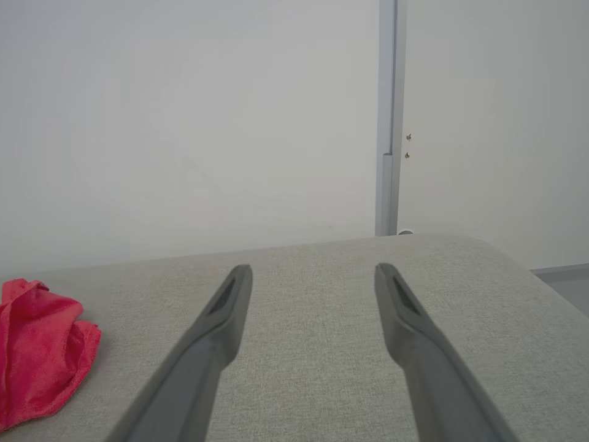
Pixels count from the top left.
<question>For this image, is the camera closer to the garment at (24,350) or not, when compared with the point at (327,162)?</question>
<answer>Yes</answer>
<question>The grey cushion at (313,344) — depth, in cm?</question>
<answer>Around 28.2 centimetres</answer>
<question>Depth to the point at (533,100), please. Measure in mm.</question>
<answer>Around 656 millimetres</answer>
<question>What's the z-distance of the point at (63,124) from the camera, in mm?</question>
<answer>Around 547 millimetres</answer>
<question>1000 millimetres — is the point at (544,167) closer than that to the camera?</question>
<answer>Yes</answer>
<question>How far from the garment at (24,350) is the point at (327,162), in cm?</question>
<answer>Around 51.0 centimetres</answer>
